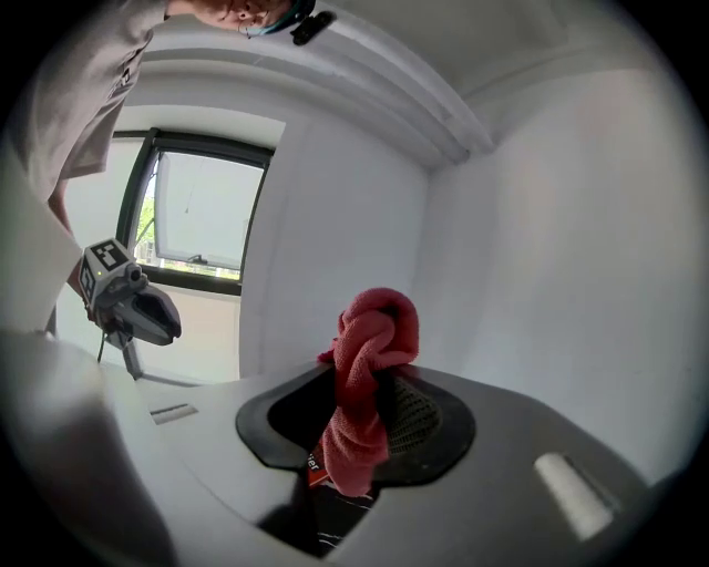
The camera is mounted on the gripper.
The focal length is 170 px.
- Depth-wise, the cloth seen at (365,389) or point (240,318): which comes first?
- The cloth seen at (365,389)
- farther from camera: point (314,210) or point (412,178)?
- Point (412,178)
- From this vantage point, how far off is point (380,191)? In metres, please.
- About 0.907 m
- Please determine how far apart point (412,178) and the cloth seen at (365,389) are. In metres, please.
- About 1.237 m
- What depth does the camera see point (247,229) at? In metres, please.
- About 0.893 m
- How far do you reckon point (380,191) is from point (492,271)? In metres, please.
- About 0.730 m
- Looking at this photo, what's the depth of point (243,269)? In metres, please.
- About 0.915 m
